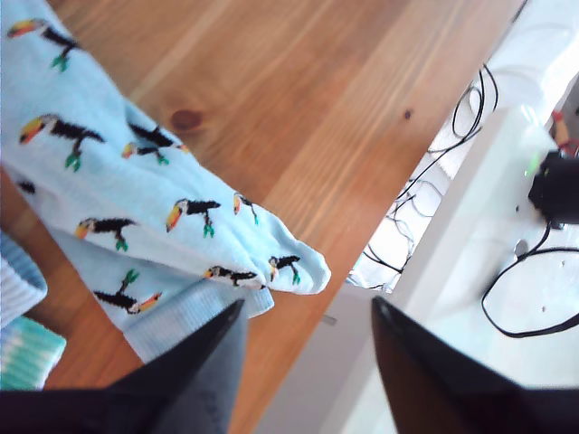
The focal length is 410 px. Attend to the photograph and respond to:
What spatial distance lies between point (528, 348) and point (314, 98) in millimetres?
304

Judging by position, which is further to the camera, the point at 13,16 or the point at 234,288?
the point at 234,288

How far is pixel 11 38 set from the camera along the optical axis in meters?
0.158

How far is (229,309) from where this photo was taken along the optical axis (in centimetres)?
12.3

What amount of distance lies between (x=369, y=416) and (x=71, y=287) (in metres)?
0.213

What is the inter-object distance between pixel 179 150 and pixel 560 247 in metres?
0.361

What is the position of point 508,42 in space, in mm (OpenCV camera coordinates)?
(693, -583, 1336)

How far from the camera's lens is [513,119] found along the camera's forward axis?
35.0cm

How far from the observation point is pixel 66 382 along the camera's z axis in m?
0.205

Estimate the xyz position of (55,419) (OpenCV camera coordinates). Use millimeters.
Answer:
(-32, 26, 54)

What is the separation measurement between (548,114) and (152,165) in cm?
132.2

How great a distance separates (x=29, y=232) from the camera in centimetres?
19.1

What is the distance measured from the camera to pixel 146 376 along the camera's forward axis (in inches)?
3.36

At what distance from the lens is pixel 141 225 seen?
181 millimetres

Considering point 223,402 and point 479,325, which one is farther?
point 479,325

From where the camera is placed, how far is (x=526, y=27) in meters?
1.342

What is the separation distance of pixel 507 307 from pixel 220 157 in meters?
0.277

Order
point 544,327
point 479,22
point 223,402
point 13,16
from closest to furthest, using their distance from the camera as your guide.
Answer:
point 223,402 → point 13,16 → point 479,22 → point 544,327

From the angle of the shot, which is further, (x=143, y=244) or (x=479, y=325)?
(x=479, y=325)

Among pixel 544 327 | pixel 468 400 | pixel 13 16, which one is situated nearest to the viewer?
pixel 468 400

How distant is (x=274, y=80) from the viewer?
24.8 centimetres

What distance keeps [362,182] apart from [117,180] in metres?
0.169

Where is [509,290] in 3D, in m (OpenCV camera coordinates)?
(0.184, 0.059, 0.353)
